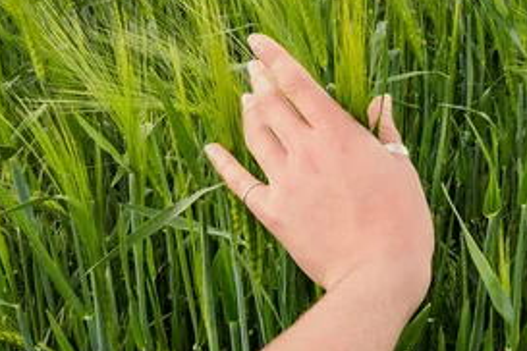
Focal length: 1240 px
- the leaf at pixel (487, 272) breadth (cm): 1
